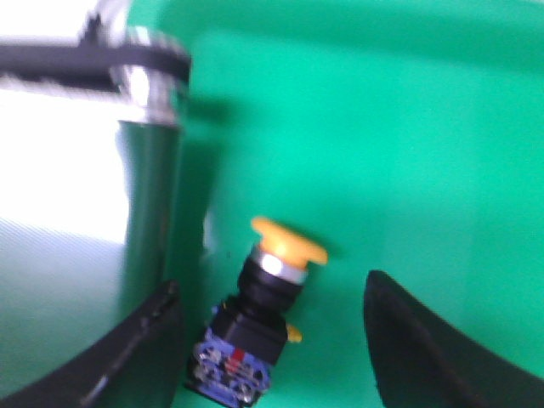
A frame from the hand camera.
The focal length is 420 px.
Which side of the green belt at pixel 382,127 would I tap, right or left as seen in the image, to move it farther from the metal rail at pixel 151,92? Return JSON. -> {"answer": "left"}
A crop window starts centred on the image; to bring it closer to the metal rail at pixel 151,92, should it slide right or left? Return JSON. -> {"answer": "left"}
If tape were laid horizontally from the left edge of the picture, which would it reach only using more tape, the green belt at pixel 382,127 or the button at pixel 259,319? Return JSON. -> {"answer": "the green belt"}
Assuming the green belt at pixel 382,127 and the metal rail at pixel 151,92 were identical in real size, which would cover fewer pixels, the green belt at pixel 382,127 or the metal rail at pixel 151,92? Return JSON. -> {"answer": "the green belt"}
